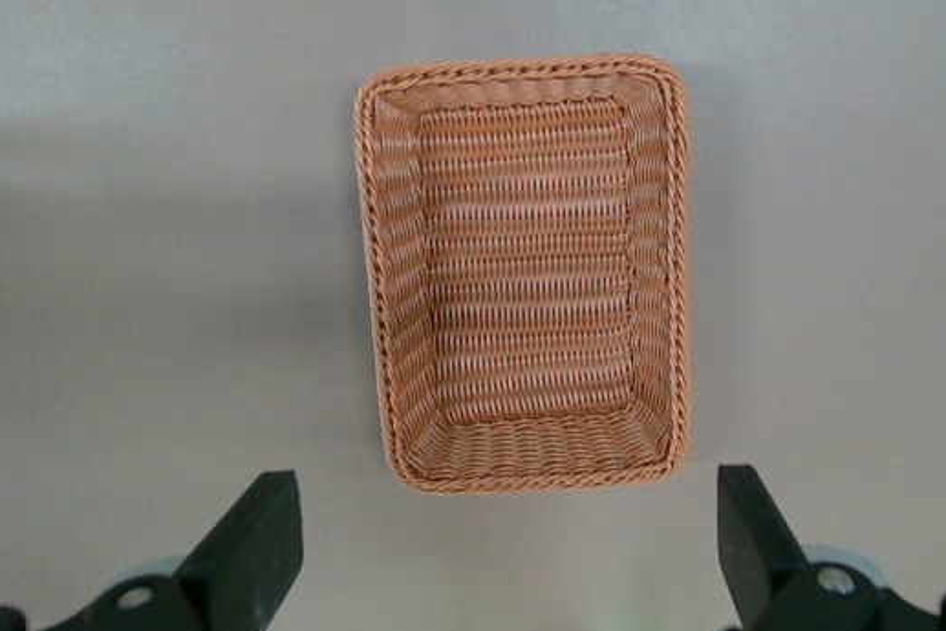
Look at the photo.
Ignoring left-right and up-down, how far ahead of the fingers along the approach axis is the basket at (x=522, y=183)?
Options: 19.8 cm | 42.9 cm
-> 42.9 cm
Check the wrist cam and decide if the hand goes up or down to aim at the basket.
Options: down | up
-> up
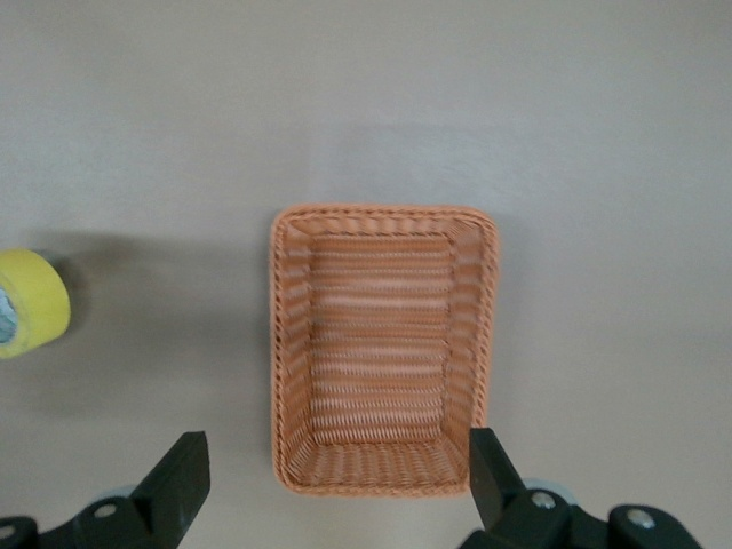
Ignoring left-right and up-down, how far ahead of the fingers along the approach axis is the tape?
Options: 56.0 cm | 15.3 cm | 107.2 cm | 29.3 cm
-> 29.3 cm
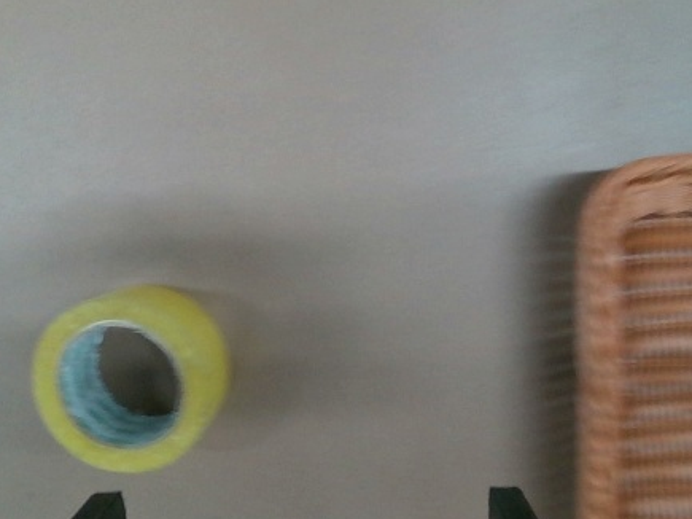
Ignoring left-right and up-down, how far ahead of the fingers along the approach axis is the tape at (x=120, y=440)?
Options: 37.0 cm | 10.2 cm | 19.4 cm | 5.3 cm
-> 19.4 cm
